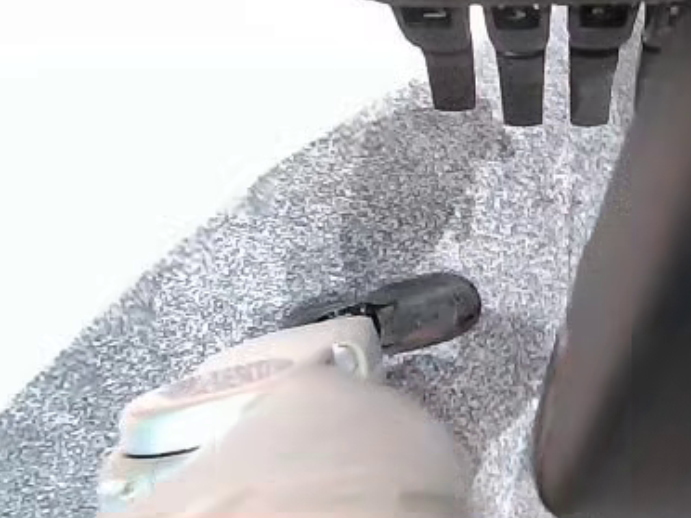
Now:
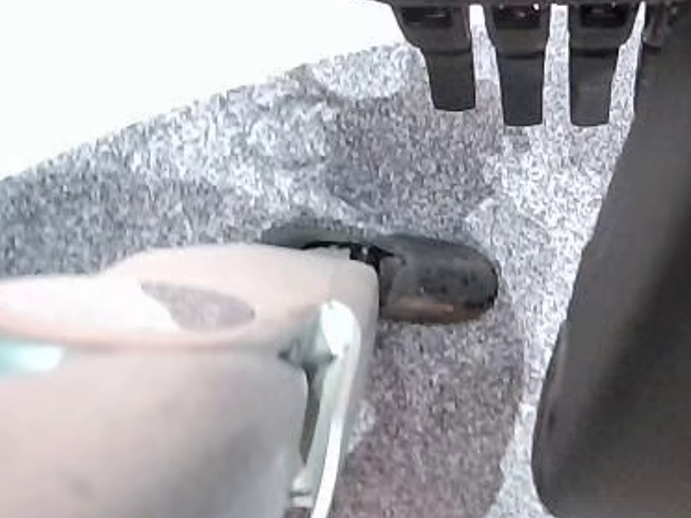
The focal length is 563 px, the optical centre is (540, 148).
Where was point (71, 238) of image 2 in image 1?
[131, 381]
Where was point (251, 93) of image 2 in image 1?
[228, 216]
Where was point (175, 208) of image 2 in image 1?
[202, 329]
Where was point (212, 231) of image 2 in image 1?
[238, 336]
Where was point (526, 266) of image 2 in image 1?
[502, 272]
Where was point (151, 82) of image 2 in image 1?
[145, 236]
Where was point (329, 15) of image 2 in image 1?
[267, 128]
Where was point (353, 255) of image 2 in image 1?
[355, 316]
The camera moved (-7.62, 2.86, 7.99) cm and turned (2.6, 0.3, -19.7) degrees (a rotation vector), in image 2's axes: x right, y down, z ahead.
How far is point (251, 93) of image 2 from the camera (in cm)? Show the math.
In image 1: (228, 216)
Lens distortion: small
Without the rotation = (228, 216) rotated by (-2.6, -0.3, 19.7) degrees = (214, 131)
Shift in y = 131 - 93 = 38 px
Pixels from centre = 131 - 148 = -17 px
Depth = (focal length * move down - pixels from centre * move ahead) / shift = (563 * 2.86 - (-17) * 7.99) / 38 = (1610.18 - (-135.83)) / 38 = 1746.01 / 38 = 45.9 cm
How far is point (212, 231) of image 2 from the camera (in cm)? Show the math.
In image 1: (238, 336)
Lens distortion: small
Without the rotation = (238, 336) rotated by (-2.6, -0.3, 19.7) degrees = (180, 249)
Shift in x = 180 - 212 = -32 px
Pixels from centre = 180 - 540 = -360 px
Depth = (focal length * move right - pixels from centre * move ahead) / shift = (563 * (-7.62) - (-360) * 7.99) / (-32) = (-4290.06 - (-2876.4)) / (-32) = -1413.66 / (-32) = 44.2 cm
